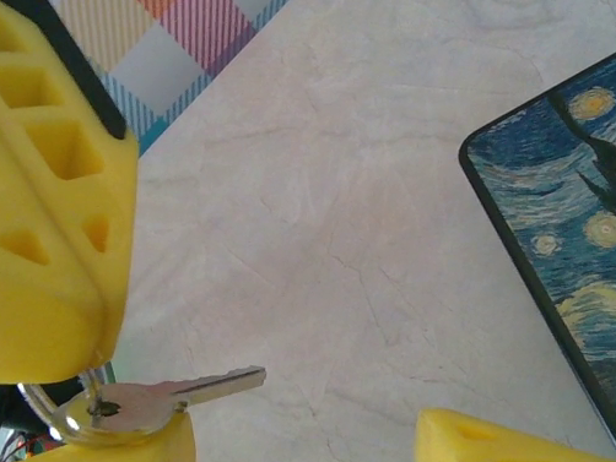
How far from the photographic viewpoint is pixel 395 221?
1.148 ft

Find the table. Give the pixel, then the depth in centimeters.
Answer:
[373, 180], 38.1 centimeters

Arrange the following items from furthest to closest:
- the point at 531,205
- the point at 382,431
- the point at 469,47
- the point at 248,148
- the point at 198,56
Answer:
the point at 198,56 > the point at 248,148 > the point at 469,47 > the point at 382,431 > the point at 531,205

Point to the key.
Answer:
[185,391]

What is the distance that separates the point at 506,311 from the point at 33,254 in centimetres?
26.6

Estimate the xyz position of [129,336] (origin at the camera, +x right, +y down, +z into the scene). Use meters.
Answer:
(-0.171, 0.101, 0.453)

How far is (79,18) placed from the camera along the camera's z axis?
55.1cm

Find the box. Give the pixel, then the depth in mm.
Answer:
(595, 253), 185 mm

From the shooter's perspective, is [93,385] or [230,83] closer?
[93,385]

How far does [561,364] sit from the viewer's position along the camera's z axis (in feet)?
0.819

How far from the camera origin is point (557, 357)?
252mm

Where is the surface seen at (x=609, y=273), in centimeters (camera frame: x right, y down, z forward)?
(11.1, 1.6, 18.0)

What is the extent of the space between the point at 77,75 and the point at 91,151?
0.016 m

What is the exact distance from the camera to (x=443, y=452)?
2.93 inches

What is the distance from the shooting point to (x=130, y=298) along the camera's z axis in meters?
0.481

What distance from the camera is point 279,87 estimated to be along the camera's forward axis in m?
0.513

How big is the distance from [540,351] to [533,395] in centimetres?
2.4

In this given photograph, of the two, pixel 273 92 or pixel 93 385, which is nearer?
pixel 93 385

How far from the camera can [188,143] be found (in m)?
0.560

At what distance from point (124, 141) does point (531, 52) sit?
0.354 meters
